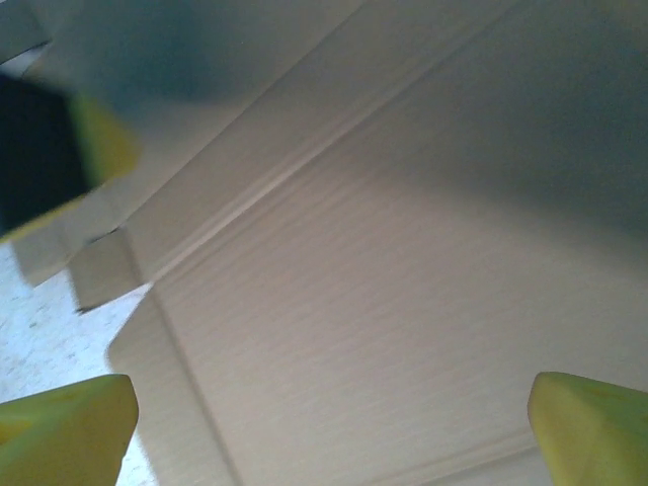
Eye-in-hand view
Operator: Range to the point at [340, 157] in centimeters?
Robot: 19.9 cm
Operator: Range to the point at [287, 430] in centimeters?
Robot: 21.5 cm
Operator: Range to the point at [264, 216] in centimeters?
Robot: 21.9 cm
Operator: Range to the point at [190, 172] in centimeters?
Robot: 24.1 cm
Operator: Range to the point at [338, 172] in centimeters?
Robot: 19.9 cm
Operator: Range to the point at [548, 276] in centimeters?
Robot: 16.0 cm
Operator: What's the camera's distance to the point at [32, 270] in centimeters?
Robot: 31.7 cm
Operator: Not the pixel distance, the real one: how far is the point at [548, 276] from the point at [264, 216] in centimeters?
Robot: 14.0 cm
